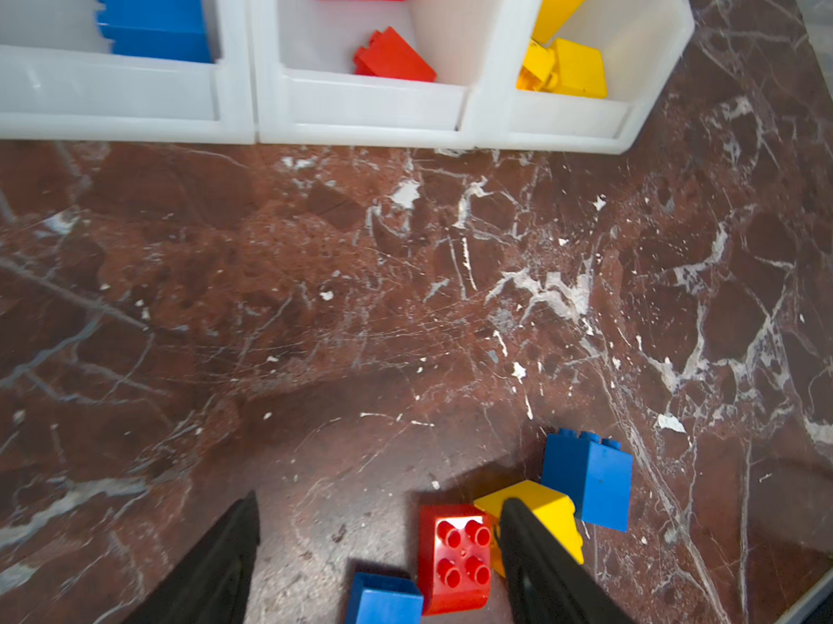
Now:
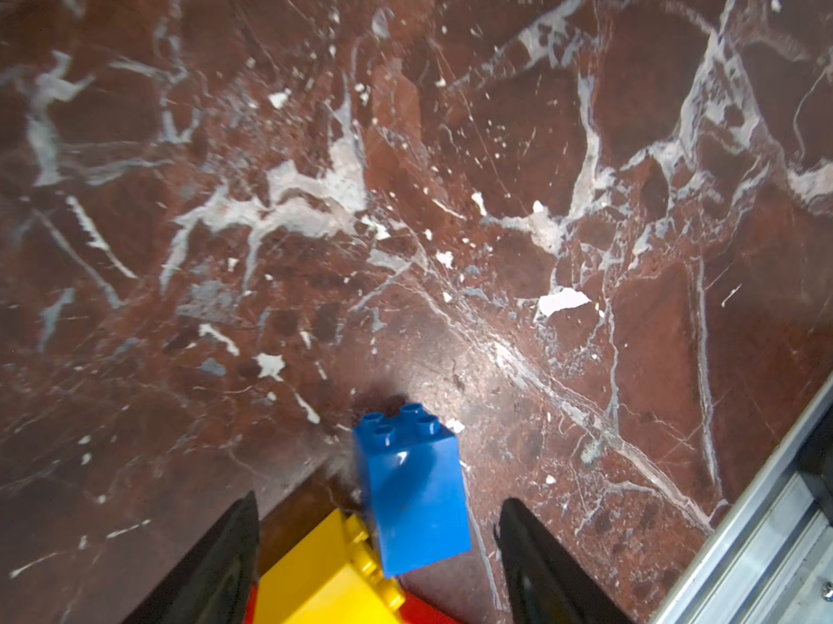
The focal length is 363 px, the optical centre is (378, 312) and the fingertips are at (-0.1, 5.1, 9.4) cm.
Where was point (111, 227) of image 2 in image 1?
[475, 260]
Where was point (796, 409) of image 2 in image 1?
[800, 588]
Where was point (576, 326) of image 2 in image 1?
[675, 444]
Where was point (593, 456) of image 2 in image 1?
[671, 539]
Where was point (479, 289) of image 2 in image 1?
[629, 390]
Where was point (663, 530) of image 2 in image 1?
out of view
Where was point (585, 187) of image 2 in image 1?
[693, 363]
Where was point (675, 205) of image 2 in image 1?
[739, 400]
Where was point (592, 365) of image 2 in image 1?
[680, 475]
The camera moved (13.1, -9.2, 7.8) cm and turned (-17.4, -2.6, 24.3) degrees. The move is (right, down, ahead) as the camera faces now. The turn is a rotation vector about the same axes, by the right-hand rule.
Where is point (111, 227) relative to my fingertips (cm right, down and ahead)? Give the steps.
Match in image 1: (475, 260)
Lens distortion: small
Corrected for the turn = (475, 260) rotated by (17.4, 2.6, -24.3) degrees = (446, 95)
Disparity in x = 446 − 111 = 335 px
Pixels from centre = 446 − 378 = 68 px
Depth = (focal length × move right − pixels from centre × move ahead) ÷ disparity = (363 × 13.1 − 68 × 7.8) ÷ 335 = (4755.3 − 530.4) ÷ 335 = 4224.9 ÷ 335 = 12.6 cm
Right of the camera ≈ -9.3 cm
Down from the camera ≈ -2.8 cm
From the fingertips = (right, down, depth) − fingertips = (-9.3, -2.8, 12.6) − (-0.1, 5.1, 9.4) = (-9.2, -7.9, 3.2) cm
Between the fingers? no
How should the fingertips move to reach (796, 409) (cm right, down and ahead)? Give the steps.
Match in image 1: (800, 588)
Lens distortion: small, but non-square pixels can throw off triangulation
Depth by eye ≈ 20.6 cm
Right of the camera ≈ 23.9 cm
Down from the camera ≈ 5.1 cm
From the fingertips = (right, down, depth) − fingertips = (23.9, 5.1, 20.6) − (-0.1, 5.1, 9.4) = (24.0, 0.0, 11.2) cm
Between the fingers? no
